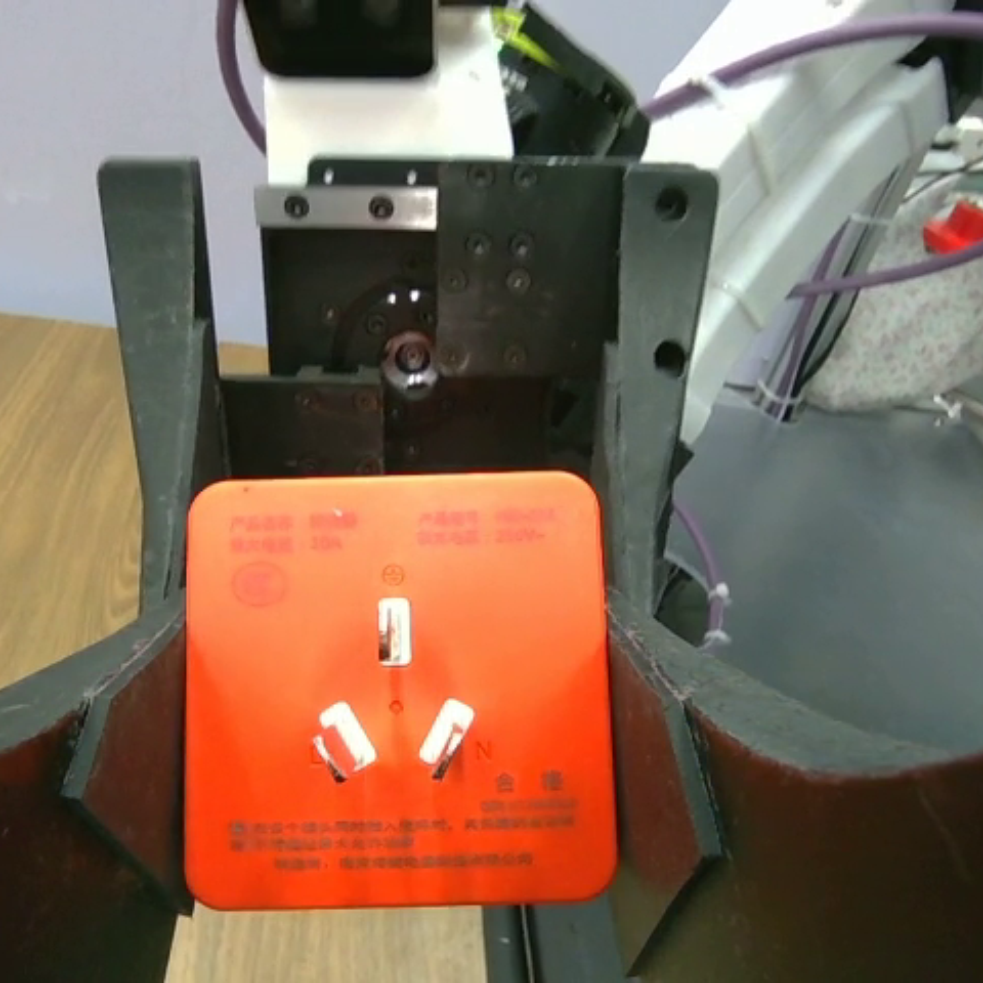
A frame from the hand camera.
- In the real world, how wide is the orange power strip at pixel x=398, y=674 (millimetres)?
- 61 mm
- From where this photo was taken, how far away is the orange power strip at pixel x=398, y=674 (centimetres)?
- 11.5 cm
